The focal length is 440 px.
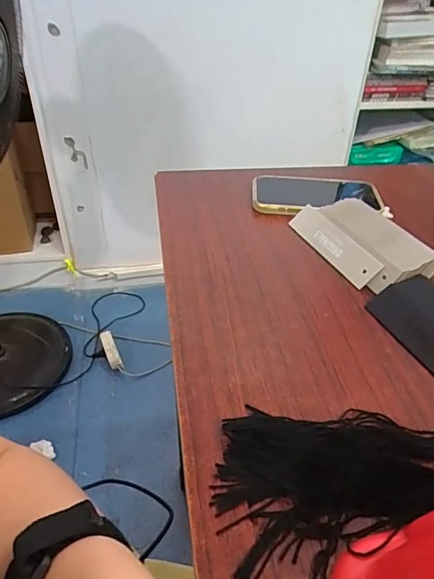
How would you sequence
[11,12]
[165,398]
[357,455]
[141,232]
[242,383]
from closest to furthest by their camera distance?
[357,455], [242,383], [11,12], [165,398], [141,232]

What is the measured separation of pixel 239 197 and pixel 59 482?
1.278 feet

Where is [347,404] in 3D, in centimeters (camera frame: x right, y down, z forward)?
(9.3, 8.2, 31.6)

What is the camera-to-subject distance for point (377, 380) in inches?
13.19

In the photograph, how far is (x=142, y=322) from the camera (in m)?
1.45

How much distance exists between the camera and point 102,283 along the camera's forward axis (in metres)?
1.53

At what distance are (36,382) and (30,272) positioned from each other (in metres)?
0.46

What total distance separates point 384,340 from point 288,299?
89 millimetres

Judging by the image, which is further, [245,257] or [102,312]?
[102,312]

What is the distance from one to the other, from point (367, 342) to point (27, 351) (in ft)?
3.68

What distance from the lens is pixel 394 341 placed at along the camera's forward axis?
37.0 centimetres

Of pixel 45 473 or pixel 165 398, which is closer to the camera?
pixel 45 473

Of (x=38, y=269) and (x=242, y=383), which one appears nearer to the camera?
(x=242, y=383)

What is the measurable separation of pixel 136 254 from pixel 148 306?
0.18m

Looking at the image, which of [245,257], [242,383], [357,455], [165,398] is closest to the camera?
[357,455]

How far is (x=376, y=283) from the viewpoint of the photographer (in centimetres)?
41.7

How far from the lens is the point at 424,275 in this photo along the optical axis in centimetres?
42.2

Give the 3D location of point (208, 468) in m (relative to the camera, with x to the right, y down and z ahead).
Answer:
(-0.005, 0.111, 0.274)

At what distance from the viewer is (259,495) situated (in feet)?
0.86

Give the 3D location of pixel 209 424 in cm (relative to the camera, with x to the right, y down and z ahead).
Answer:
(-0.5, 9.1, 29.9)

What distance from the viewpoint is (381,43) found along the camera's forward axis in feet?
4.28

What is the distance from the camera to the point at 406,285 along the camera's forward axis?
401mm

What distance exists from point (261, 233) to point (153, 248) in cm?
100.8
